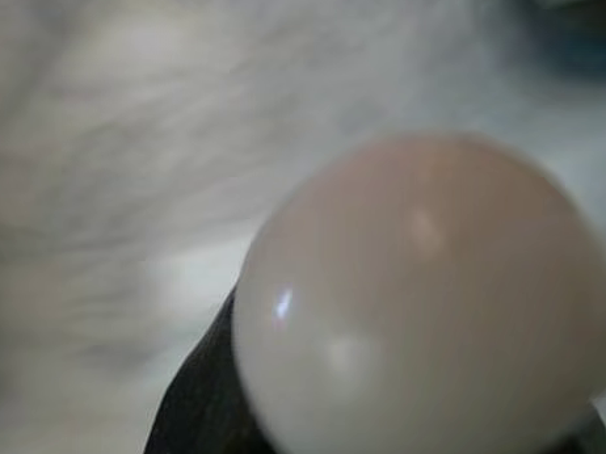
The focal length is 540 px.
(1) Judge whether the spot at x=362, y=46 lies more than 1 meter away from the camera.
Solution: no
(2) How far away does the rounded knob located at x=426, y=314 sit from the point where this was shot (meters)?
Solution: I'd estimate 0.071 meters.
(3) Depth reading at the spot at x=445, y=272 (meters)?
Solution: About 0.073 meters.
